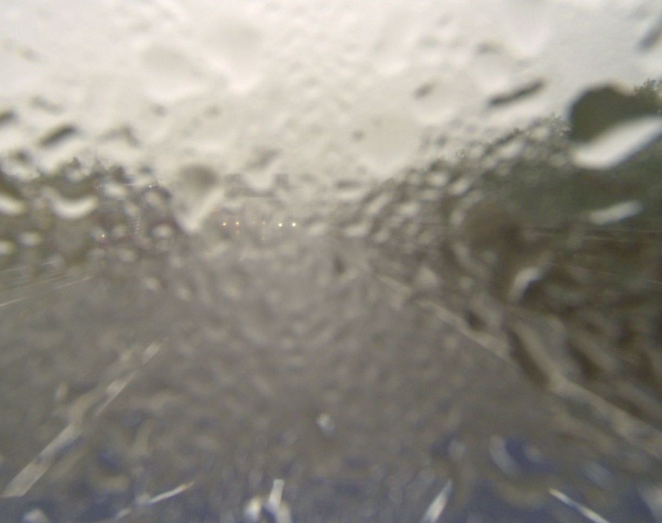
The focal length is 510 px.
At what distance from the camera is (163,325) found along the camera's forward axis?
26.0 feet

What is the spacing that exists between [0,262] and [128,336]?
17.3m

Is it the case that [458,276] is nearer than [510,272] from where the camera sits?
No

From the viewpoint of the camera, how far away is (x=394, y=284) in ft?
40.1

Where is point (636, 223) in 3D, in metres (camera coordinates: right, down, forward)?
(24.03, -3.32, 43.91)

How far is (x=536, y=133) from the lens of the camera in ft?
215

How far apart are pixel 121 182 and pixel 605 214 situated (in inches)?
1642

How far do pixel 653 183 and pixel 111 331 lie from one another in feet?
143

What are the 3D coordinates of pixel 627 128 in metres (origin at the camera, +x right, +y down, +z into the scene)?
(27.03, -12.53, 50.02)

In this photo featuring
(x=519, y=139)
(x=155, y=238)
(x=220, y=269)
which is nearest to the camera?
(x=220, y=269)

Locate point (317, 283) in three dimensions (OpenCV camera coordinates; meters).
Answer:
(-0.41, 0.47, 12.08)

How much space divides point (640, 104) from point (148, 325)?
53005mm

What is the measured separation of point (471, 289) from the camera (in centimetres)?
1125

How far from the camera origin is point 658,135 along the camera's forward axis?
4730 cm

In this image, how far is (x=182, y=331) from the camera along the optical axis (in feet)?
24.9

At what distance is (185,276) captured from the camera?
46.5 feet

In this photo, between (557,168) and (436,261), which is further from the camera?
(557,168)

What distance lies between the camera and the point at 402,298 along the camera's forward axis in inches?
403

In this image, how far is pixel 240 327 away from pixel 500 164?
7340cm

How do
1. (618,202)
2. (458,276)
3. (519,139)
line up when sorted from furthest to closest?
(519,139) > (618,202) > (458,276)

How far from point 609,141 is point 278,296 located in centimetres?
5125

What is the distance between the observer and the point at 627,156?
1895 inches

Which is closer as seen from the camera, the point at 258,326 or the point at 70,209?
the point at 258,326
